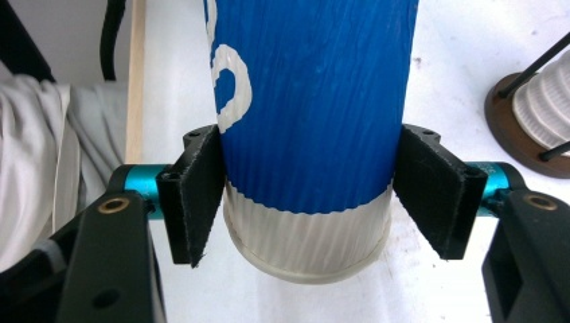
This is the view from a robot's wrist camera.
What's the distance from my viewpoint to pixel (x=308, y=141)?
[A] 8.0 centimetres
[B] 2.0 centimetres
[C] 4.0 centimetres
[A]
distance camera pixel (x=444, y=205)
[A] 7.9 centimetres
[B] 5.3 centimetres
[A]
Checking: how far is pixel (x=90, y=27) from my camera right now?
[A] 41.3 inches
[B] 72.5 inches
[A]
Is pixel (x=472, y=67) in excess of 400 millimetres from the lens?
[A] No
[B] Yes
[A]
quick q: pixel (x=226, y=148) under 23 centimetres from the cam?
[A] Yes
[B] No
[A]
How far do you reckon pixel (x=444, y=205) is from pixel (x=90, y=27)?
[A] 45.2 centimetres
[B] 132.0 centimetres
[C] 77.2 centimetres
[B]
